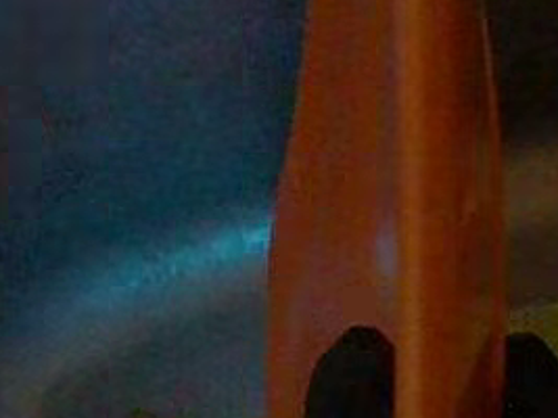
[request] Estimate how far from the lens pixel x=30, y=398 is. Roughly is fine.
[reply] 12 inches
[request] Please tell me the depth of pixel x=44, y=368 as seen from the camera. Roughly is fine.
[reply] 12 inches
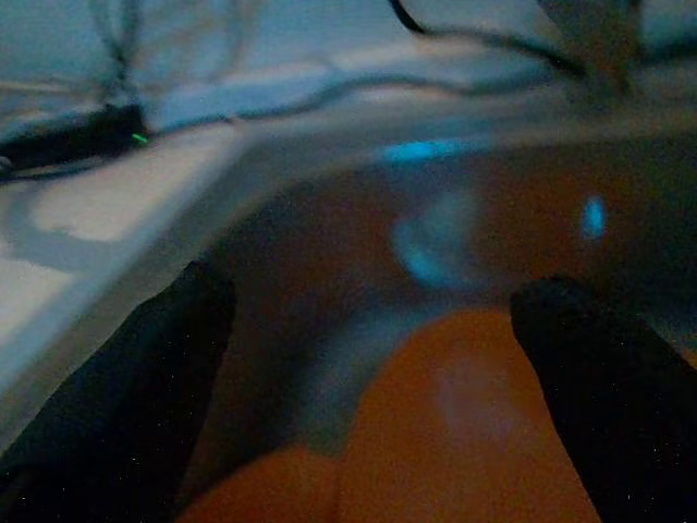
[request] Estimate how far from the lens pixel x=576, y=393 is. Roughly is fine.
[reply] 3 inches
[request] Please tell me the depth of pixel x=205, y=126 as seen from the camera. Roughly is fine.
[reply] 16 inches
